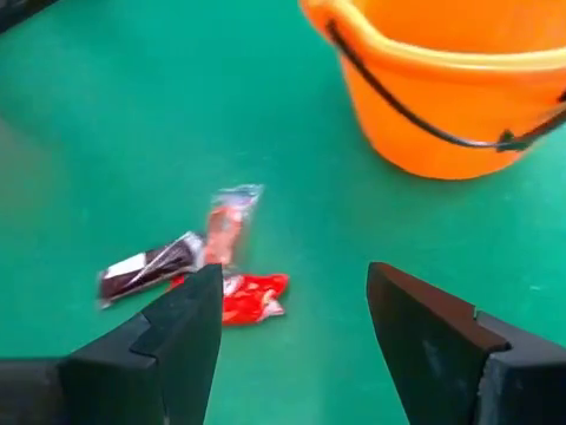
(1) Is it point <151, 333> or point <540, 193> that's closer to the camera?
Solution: Going with point <151, 333>.
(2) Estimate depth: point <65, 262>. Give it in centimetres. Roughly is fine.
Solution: It's about 29 centimeters away.
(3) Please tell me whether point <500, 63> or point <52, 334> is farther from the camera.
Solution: Point <52, 334>, I'd say.
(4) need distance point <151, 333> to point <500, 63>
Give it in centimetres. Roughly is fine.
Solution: It comes to 14 centimeters.
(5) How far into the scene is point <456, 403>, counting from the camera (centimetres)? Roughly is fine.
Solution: Point <456, 403> sits about 7 centimeters away.
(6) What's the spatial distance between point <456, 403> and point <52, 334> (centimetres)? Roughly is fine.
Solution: 29 centimeters
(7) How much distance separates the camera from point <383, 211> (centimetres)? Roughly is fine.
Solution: 26 centimeters from the camera.
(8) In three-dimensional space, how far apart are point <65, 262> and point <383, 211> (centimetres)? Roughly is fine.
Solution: Just about 25 centimeters.
